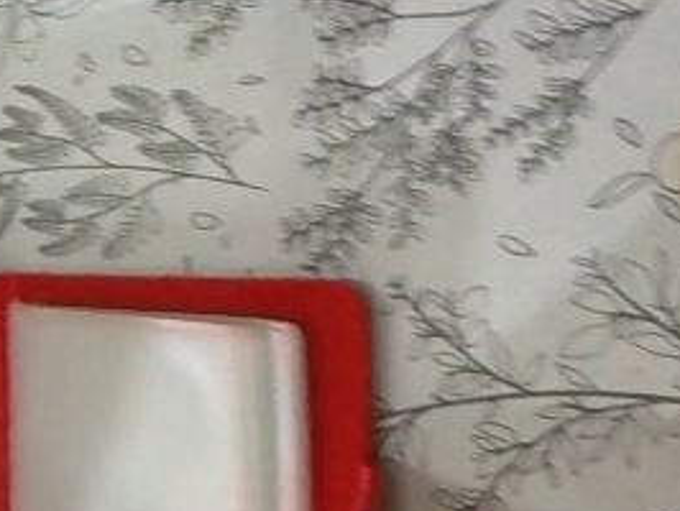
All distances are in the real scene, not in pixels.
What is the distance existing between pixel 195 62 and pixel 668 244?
0.305 feet

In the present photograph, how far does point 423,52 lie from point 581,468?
0.227ft

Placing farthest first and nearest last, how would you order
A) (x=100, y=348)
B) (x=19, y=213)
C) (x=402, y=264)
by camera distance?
(x=19, y=213)
(x=100, y=348)
(x=402, y=264)

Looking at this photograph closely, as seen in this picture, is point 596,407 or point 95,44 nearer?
point 596,407

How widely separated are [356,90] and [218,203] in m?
0.04

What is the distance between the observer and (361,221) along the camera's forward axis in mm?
168

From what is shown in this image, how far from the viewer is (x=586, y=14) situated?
0.15m

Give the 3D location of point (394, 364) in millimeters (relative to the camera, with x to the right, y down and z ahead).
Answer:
(9, 18, 165)

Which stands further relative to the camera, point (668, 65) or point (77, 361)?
point (77, 361)

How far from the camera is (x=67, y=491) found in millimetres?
198

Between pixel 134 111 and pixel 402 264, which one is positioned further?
pixel 134 111

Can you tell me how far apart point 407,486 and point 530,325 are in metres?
0.03

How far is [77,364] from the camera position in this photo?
0.20 m

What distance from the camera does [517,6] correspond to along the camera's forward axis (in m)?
0.15

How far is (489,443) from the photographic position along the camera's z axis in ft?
0.51

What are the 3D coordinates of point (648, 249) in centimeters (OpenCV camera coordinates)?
(4.4, -0.1, 14.3)

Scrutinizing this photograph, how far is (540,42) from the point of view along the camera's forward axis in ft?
0.49

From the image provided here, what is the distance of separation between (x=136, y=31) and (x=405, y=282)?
0.249 ft

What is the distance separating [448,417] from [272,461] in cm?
3.2

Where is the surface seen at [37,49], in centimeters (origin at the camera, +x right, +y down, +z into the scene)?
(-6.4, -4.3, 20.9)

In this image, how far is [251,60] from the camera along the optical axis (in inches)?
7.06

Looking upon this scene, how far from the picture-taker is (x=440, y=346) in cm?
16.1

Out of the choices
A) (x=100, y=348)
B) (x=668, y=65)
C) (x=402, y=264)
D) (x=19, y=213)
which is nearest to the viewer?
(x=668, y=65)
